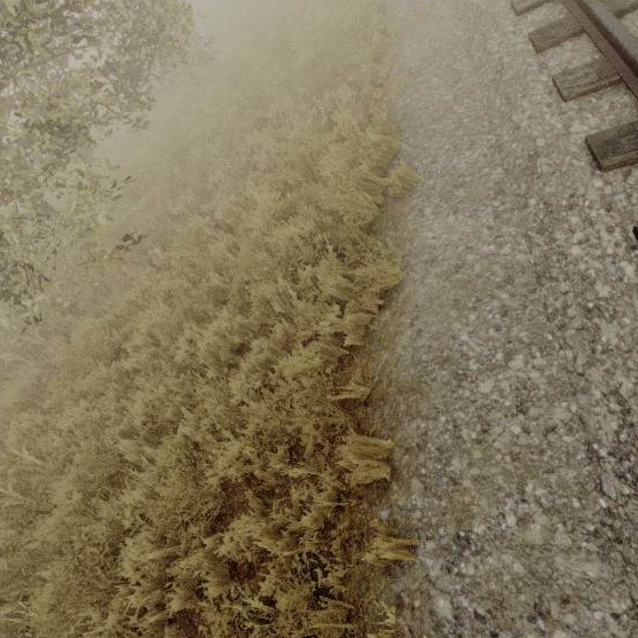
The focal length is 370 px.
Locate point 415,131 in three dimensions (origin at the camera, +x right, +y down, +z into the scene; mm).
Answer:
(1160, -2269, 4485)

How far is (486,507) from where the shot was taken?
6.78 ft

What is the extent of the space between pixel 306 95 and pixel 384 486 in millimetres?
7538

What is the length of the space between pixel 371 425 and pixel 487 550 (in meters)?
1.23

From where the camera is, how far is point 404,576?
2.15 meters

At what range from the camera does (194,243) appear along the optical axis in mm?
5814

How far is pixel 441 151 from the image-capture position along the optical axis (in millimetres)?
3988

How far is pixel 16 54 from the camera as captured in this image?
156 inches

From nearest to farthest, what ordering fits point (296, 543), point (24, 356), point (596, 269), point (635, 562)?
point (635, 562) → point (596, 269) → point (296, 543) → point (24, 356)

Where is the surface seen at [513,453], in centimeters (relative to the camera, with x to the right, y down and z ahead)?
(114, 78, 215)

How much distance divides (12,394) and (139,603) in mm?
3943

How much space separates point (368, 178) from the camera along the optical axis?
442cm

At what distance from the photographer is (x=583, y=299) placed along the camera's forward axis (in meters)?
2.37

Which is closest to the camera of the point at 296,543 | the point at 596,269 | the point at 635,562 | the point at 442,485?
the point at 635,562

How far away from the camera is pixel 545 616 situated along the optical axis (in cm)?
173

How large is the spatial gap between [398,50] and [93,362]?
22.1ft

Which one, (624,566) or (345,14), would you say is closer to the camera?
(624,566)

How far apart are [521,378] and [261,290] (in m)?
2.94

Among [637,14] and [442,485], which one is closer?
[442,485]

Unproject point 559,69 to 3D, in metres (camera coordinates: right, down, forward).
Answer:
(2.33, -2.42, 3.63)

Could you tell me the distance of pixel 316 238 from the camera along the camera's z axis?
4.48 metres

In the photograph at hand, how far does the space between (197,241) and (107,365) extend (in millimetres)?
2355

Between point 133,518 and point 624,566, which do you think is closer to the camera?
point 624,566
